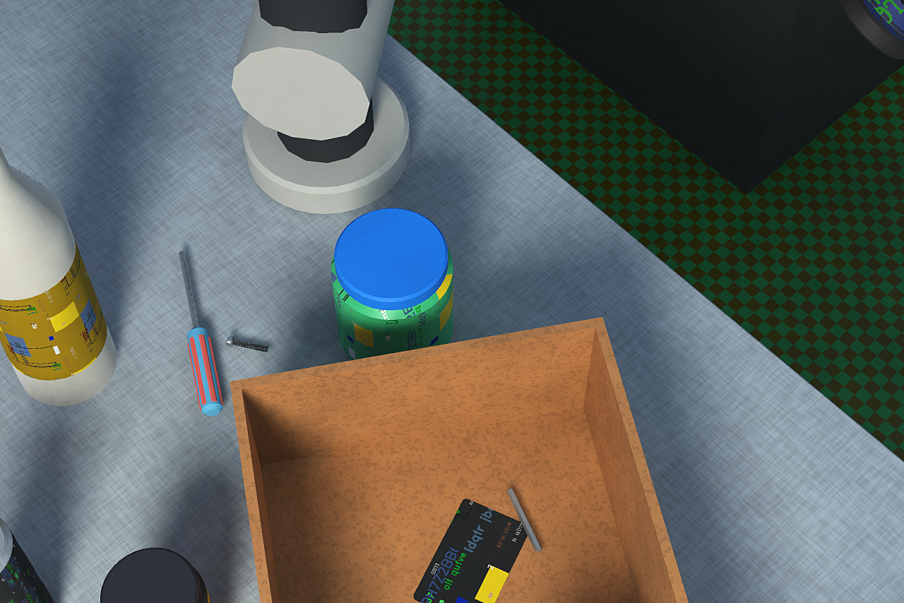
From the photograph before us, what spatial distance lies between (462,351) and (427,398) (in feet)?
0.206

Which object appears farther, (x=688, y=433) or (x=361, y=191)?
(x=361, y=191)

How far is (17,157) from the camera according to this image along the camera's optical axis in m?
1.263

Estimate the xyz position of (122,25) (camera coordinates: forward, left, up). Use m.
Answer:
(1.344, 0.297, 0.249)

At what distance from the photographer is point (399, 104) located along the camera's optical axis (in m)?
1.248

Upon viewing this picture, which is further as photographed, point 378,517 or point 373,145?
point 373,145

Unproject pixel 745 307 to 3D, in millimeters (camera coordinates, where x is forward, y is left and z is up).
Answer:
(2153, -423, -9)

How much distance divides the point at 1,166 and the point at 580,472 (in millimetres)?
462

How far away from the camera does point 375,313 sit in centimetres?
107.1

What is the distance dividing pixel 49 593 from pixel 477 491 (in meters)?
0.313

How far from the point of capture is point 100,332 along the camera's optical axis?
1105 millimetres

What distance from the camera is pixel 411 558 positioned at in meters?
1.065

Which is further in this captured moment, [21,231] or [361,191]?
[361,191]

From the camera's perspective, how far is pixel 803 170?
7.498ft

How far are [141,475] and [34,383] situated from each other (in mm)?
106

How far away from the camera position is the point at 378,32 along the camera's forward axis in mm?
1133

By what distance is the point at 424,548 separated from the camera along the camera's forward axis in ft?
3.508
